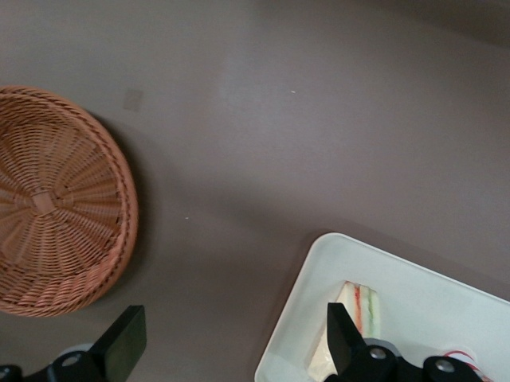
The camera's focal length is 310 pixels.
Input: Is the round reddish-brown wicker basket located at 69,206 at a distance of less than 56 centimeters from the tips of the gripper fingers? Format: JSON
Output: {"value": true}
